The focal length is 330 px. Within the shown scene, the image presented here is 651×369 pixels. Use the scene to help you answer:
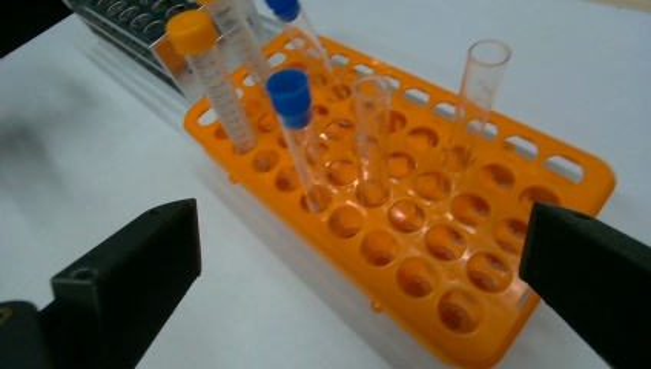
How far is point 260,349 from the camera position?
0.199 metres

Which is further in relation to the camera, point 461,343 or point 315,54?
point 315,54

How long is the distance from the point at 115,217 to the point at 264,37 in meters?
0.215

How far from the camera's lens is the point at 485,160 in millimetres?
175

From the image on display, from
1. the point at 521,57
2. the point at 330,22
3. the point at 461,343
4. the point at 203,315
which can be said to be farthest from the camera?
the point at 330,22

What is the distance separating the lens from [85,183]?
0.994 feet

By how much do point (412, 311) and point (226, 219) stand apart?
0.156 m

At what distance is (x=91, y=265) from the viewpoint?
6.0 centimetres

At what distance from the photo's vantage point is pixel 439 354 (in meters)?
0.140

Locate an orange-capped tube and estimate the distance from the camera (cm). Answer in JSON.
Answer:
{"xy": [215, 76], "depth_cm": 16.9}

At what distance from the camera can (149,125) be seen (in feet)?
1.064

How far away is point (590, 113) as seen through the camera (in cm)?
22.9

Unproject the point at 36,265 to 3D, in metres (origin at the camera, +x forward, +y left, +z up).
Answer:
(0.268, 0.234, -0.064)

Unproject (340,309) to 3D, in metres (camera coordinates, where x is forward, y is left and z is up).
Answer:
(0.200, -0.009, -0.075)

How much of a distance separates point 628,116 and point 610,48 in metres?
0.067

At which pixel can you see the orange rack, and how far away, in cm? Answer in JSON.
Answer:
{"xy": [430, 231], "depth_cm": 16.4}

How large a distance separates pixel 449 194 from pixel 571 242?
3.83 inches

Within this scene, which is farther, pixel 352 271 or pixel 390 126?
pixel 390 126

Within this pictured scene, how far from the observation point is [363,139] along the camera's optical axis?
14.6cm
